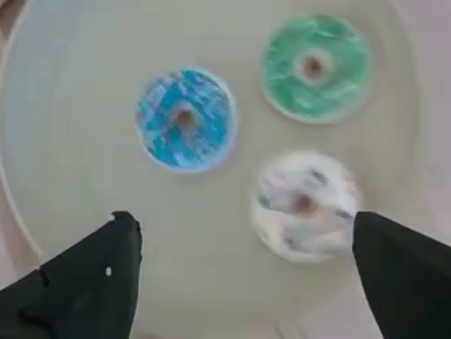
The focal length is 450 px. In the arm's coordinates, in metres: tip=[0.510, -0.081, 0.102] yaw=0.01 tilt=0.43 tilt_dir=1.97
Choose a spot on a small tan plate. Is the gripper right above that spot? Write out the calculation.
Small tan plate: at (81, 54)
Going straight down, the gripper lands at: (263, 203)
Error right in the picture ~ -0.093 m
Error up in the picture ~ 0.073 m
Picture right, in the arm's axes = (cos(yaw), sin(yaw)) = (cos(0.01), sin(0.01)) = (1.000, 0.010)
Picture up, in the arm's axes = (-sin(yaw), cos(yaw)) = (-0.010, 1.000)
Move = error right * picture right + error up * picture up = -0.093 * (1.000, 0.010) + 0.073 * (-0.010, 1.000) = (-0.094, 0.072) m
New position = tip + move = (0.510, -0.081) + (-0.094, 0.072) = (0.416, -0.009) m
Length of the move = sqrt((-0.094)**2 + 0.072**2) = 0.118 m
Lined up (within 0.02 m)? 0.118 >= 0.02, so no
